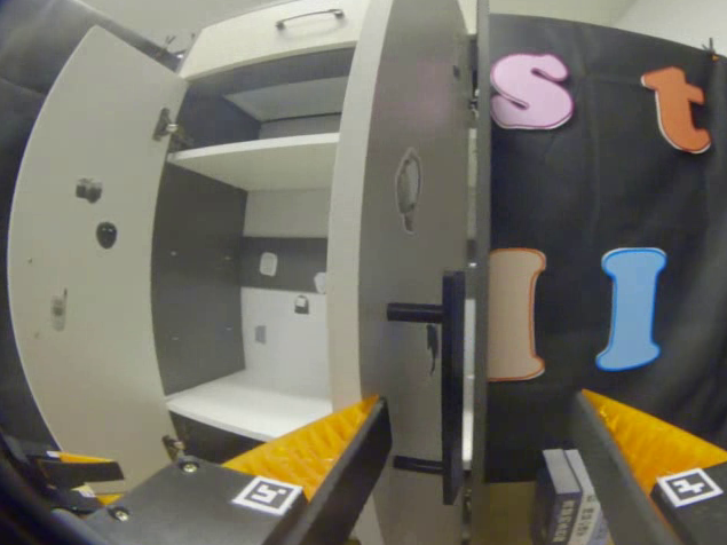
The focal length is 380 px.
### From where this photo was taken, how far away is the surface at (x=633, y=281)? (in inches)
23.9 inches

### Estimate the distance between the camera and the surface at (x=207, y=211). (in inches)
28.7 inches

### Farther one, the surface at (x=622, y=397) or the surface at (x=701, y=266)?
the surface at (x=622, y=397)

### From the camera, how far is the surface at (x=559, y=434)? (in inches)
27.1 inches

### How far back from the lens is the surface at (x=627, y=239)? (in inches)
24.0 inches

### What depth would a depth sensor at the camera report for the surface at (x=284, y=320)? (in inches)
30.1 inches

